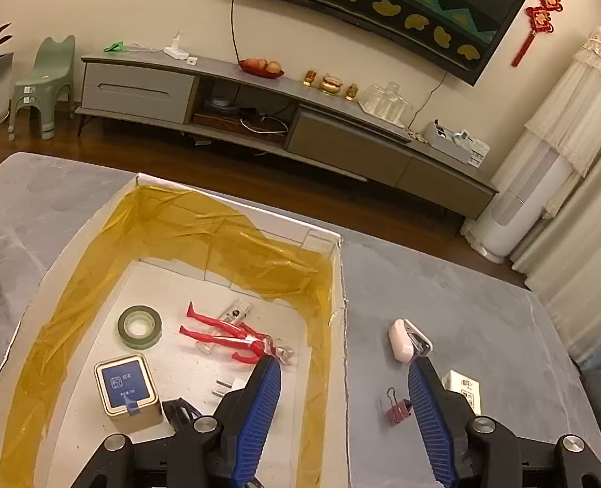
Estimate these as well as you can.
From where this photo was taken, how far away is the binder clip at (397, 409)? I'd say 30.0 centimeters.
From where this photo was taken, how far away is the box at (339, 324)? I'd say 23.3 centimeters.
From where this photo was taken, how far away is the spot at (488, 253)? I'd say 175.3 centimeters.
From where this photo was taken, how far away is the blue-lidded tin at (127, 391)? I'd say 19.9 centimeters.
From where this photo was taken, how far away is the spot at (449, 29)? I'd say 122.2 centimeters.
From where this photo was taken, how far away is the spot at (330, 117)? I'd say 135.8 centimeters.
